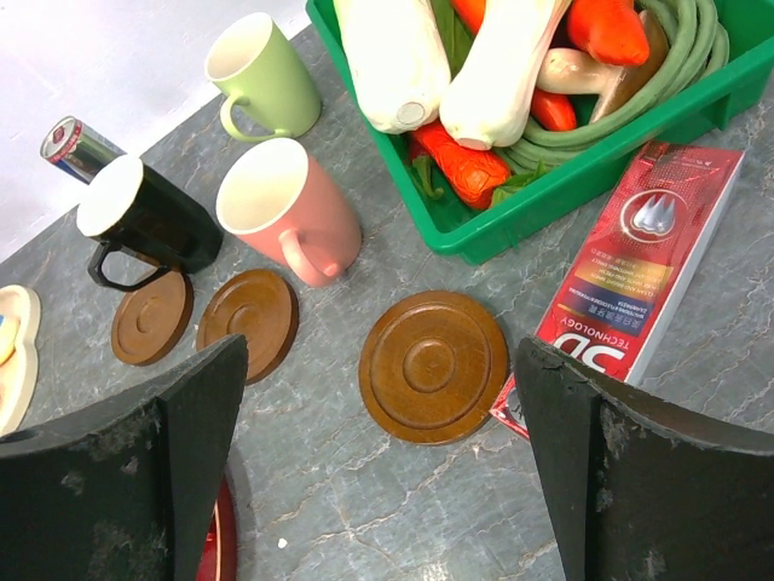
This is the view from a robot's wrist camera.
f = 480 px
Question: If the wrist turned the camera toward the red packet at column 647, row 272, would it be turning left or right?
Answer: right

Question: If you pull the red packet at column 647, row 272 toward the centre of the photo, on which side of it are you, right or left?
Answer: left

